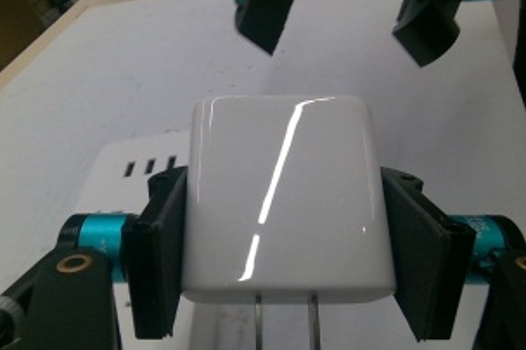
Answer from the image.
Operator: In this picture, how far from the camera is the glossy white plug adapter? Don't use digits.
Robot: Eight centimetres
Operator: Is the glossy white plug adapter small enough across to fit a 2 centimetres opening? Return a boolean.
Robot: False
